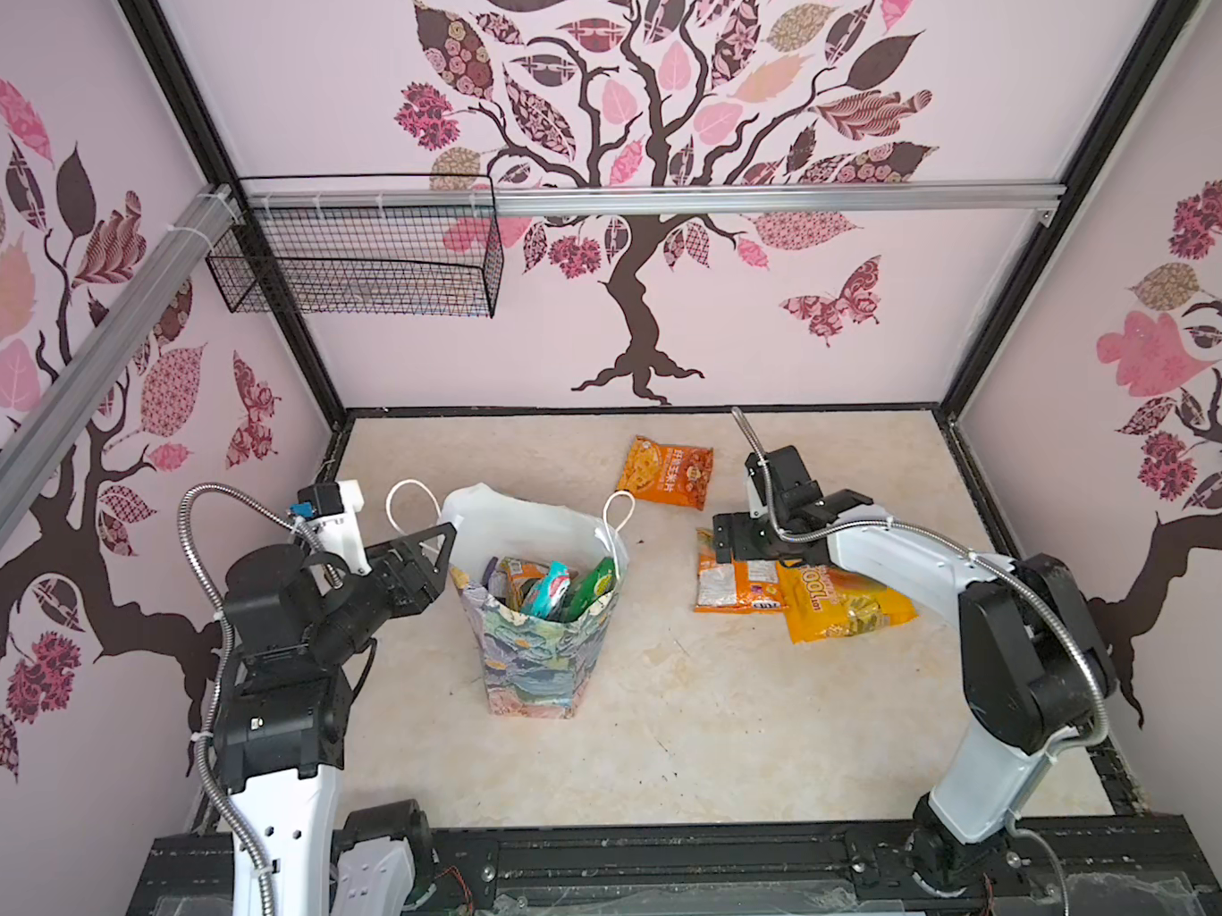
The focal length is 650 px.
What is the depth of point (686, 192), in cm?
95.0
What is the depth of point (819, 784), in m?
0.820
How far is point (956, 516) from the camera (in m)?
1.089
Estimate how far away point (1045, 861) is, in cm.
72.7
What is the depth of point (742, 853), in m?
0.786
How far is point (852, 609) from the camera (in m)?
0.917
